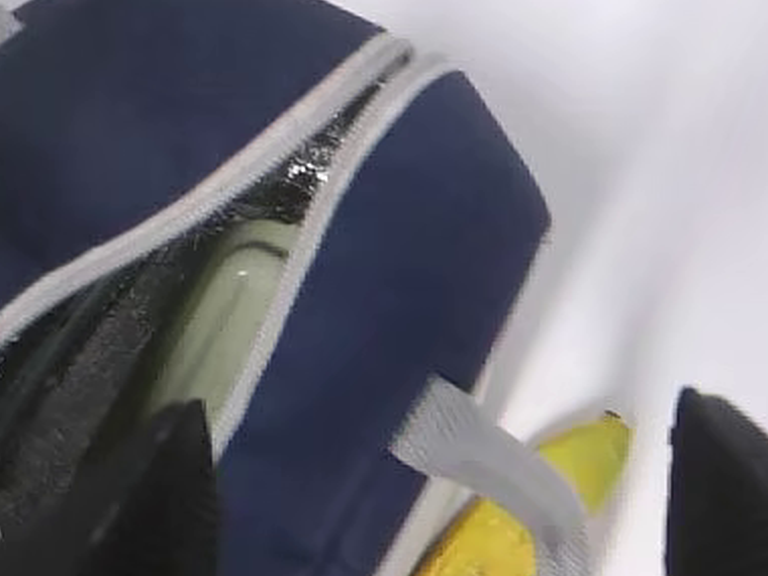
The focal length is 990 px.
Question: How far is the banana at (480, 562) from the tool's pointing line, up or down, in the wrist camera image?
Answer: 18.7 centimeters down

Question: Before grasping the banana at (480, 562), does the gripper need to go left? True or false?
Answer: false

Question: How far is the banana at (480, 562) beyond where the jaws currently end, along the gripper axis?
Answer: 19.6 centimeters

